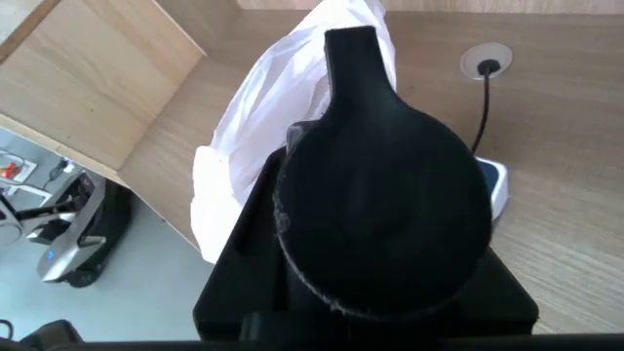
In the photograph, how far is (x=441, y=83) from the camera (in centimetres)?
41.8

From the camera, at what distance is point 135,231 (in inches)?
68.62

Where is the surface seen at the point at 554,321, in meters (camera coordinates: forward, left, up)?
(0.261, -0.200, -0.121)

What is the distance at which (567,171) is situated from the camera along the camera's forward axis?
1.008 ft

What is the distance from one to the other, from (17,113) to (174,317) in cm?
110.0

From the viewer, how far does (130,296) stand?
1.531 m

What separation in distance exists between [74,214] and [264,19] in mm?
1608

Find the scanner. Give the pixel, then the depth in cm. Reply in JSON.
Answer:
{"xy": [497, 185], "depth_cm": 26.7}

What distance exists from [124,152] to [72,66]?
0.186 meters

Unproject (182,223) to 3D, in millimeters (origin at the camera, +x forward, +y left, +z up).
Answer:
(512, 207, -79)

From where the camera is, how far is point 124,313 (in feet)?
4.906

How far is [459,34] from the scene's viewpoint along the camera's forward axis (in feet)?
1.454

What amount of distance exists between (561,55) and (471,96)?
104mm

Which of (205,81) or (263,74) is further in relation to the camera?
(205,81)

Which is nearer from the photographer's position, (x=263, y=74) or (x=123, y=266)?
(x=263, y=74)

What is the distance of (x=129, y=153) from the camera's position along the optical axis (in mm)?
686

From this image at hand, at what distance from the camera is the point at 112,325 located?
4.903ft

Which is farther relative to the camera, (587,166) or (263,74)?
(263,74)
